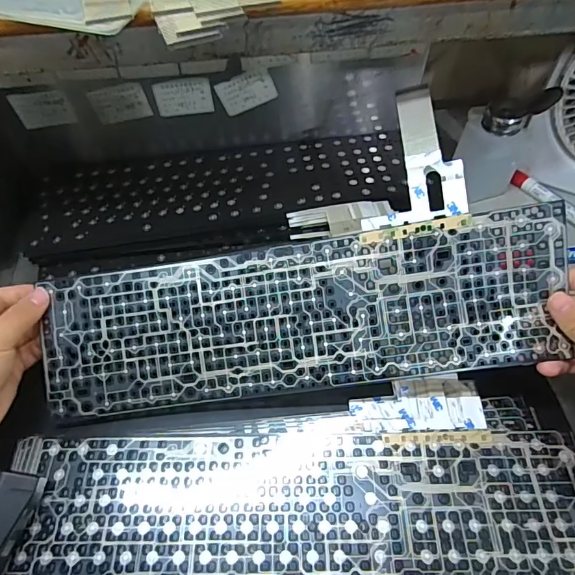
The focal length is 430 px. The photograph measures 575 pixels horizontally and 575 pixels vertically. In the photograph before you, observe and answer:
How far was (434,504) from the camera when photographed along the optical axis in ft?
1.024

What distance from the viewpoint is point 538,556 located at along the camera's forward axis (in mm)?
291

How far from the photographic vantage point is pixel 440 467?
327 mm

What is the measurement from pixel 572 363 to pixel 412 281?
13.5 centimetres

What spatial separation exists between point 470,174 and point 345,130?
0.528 feet

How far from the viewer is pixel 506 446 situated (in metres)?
0.334

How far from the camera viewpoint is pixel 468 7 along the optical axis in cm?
28.3

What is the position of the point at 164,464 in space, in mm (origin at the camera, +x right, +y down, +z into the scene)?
(-98, 142, 334)

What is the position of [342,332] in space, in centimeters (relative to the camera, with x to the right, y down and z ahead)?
(4.5, 3.8, 35.1)

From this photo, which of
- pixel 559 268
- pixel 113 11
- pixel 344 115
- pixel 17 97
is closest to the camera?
pixel 113 11

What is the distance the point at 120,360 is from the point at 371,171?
334 mm

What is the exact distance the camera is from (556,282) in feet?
1.082

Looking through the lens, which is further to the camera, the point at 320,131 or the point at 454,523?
the point at 320,131

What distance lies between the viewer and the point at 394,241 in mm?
350

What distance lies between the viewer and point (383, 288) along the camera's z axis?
0.351 meters

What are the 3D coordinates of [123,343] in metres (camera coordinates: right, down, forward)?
(-0.140, 0.049, 0.365)

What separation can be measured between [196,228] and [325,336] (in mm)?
203

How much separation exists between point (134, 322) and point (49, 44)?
204 mm

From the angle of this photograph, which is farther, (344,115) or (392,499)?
(344,115)

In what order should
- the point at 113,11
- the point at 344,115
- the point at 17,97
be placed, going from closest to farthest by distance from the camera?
the point at 113,11 → the point at 17,97 → the point at 344,115

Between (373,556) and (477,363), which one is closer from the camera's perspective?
(373,556)

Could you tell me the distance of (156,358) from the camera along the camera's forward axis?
1.194ft

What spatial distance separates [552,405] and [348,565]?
219 millimetres
